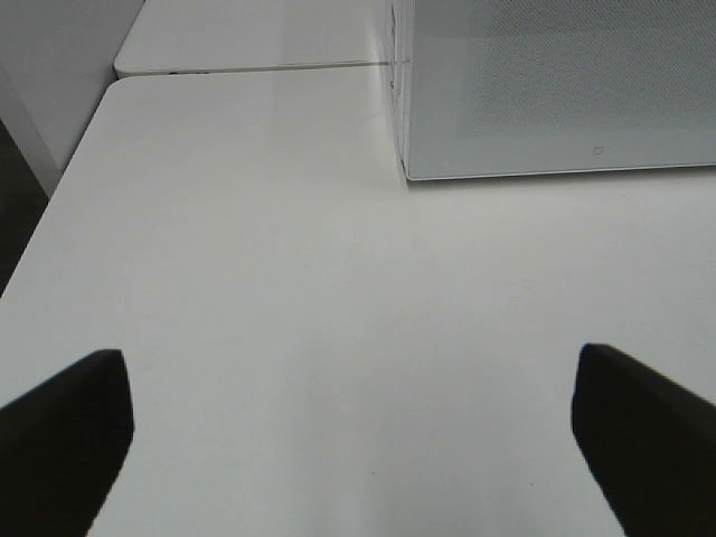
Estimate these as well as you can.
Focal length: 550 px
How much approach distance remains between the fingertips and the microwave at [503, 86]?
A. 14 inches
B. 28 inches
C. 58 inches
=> A
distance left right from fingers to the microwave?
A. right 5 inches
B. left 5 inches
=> A
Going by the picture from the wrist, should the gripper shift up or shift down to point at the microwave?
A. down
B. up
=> B
